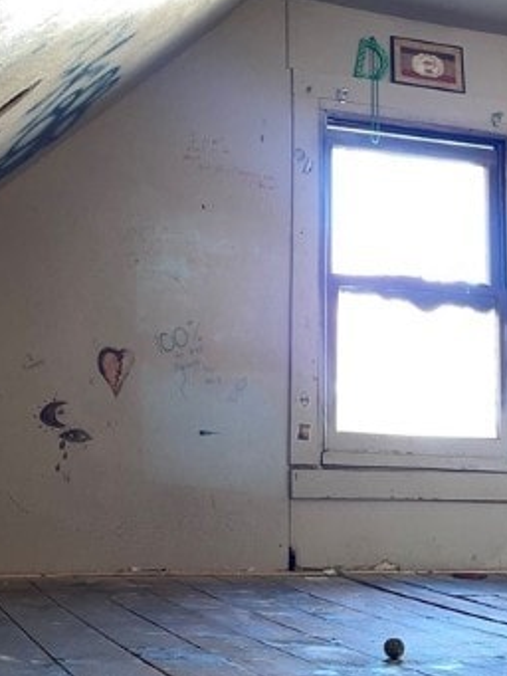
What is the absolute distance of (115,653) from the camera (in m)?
2.23

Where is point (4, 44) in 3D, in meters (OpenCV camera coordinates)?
(-0.43, -0.50, 1.89)

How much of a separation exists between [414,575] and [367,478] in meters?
0.43

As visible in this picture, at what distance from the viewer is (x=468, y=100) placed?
4648 millimetres

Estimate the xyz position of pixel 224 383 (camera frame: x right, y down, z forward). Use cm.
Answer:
(-11, 17, 418)

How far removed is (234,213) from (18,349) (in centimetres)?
99

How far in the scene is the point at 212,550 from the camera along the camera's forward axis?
408cm

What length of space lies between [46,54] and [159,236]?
1975 millimetres

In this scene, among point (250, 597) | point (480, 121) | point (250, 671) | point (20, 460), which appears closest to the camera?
point (250, 671)

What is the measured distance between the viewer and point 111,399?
4.05 meters

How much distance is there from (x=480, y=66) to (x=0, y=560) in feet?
9.29

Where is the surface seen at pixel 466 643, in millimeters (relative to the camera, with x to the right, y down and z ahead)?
(483, 690, 2457)

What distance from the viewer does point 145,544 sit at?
4006 mm

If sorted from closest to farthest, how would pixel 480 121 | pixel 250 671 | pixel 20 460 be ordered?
1. pixel 250 671
2. pixel 20 460
3. pixel 480 121

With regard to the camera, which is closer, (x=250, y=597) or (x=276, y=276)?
(x=250, y=597)

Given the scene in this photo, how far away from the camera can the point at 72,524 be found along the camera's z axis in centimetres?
394

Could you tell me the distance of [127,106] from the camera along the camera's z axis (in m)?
4.20

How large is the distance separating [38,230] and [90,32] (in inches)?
70.2

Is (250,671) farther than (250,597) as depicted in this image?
No

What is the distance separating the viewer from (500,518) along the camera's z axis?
14.6 feet

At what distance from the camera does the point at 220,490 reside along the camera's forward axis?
4.13 m

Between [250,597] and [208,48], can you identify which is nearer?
[250,597]

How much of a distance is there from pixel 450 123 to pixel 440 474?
58.7 inches
